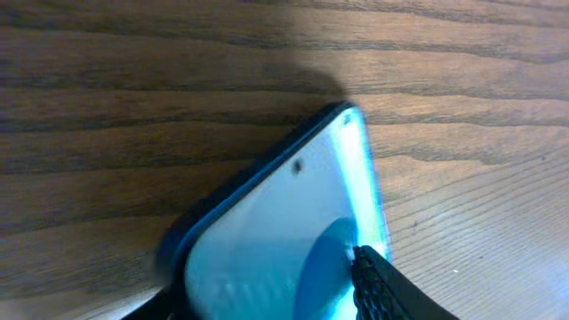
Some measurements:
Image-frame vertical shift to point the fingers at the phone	up
